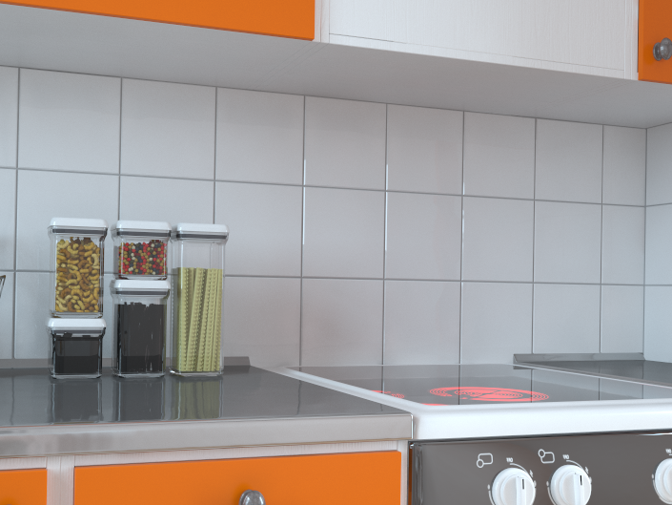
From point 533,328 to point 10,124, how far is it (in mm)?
1197

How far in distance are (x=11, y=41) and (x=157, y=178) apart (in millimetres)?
373

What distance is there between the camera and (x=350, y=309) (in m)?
1.76

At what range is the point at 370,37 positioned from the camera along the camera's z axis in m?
1.41

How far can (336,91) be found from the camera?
5.61 feet

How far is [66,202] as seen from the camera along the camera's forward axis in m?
1.54

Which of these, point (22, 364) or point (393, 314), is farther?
point (393, 314)

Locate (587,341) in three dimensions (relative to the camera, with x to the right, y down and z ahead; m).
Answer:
(0.58, 0.21, 2.00)

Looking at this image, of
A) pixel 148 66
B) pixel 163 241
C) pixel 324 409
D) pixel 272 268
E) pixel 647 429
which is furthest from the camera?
pixel 272 268

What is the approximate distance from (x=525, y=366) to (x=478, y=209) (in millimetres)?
356

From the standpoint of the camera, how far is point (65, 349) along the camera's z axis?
133 centimetres

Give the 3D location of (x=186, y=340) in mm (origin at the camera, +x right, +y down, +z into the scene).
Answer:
(-253, 148, 1409)

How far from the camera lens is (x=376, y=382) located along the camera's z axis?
141 cm

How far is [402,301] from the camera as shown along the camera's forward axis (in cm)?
181

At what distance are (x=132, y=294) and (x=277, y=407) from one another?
1.38 ft

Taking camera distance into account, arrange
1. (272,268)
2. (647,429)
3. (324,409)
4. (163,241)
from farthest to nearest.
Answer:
1. (272,268)
2. (163,241)
3. (647,429)
4. (324,409)

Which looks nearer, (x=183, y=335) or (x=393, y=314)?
(x=183, y=335)

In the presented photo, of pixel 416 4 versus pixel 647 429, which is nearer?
pixel 647 429

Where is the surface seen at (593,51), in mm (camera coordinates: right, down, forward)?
(465, -364, 1594)

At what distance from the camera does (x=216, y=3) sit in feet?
4.26

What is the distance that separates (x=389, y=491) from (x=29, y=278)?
820mm

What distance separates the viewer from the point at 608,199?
2.04 m

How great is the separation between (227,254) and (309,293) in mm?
191
